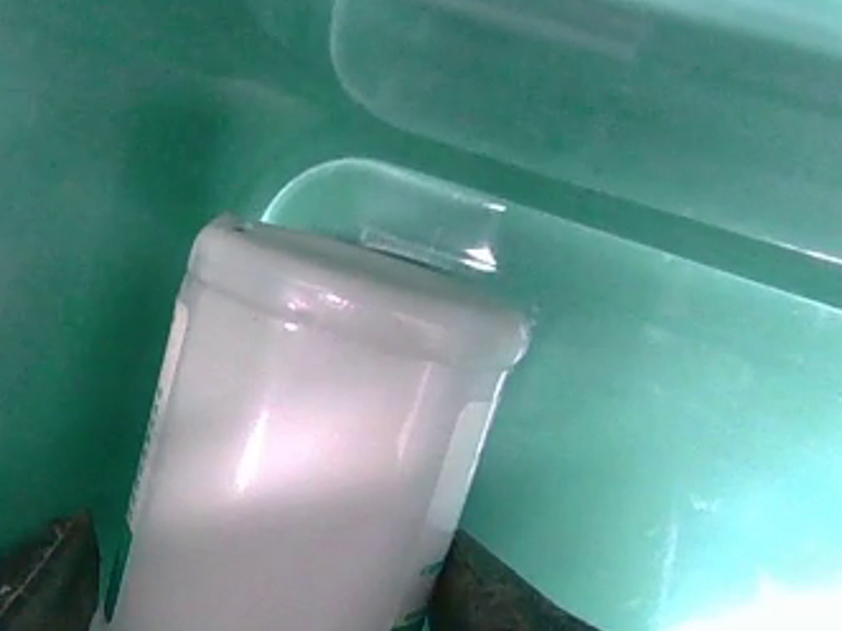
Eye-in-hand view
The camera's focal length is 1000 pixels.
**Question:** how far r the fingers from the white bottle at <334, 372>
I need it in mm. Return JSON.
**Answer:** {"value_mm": 45}

